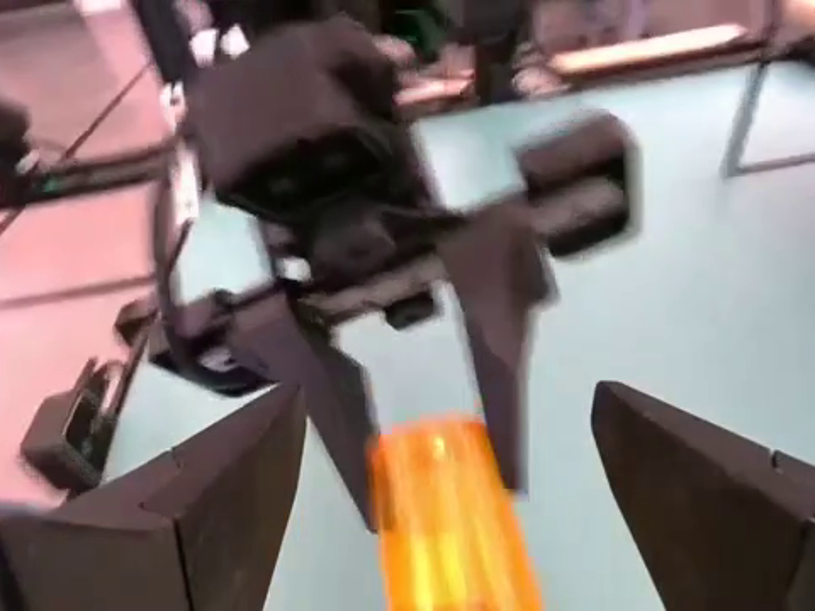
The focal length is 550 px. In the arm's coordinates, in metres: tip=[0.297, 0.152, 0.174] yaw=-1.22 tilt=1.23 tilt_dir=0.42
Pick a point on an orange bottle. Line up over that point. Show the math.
Orange bottle: at (444, 511)
Spot straight below the gripper: (467, 507)
Gap right in the picture ≈ -0.007 m
Gap up in the picture ≈ -0.001 m
Picture right, in the arm's axes = (cos(yaw), sin(yaw)) = (cos(-1.22), sin(-1.22)) = (0.344, -0.939)
Picture up, in the arm's axes = (-sin(yaw), cos(yaw)) = (0.939, 0.344)
Move = gap right * picture right + gap up * picture up = -0.007 * (0.344, -0.939) + (-0.001) * (0.939, 0.344) = (-0.003, 0.006) m
Goal = tip + move = (0.297, 0.152) + (-0.003, 0.006) = (0.294, 0.158) m
Length of the move = sqrt((-0.003)^2 + 0.006^2) = 0.007 m
Lined up before moving (within 0.02 m)? 0.007 < 0.02, so yes
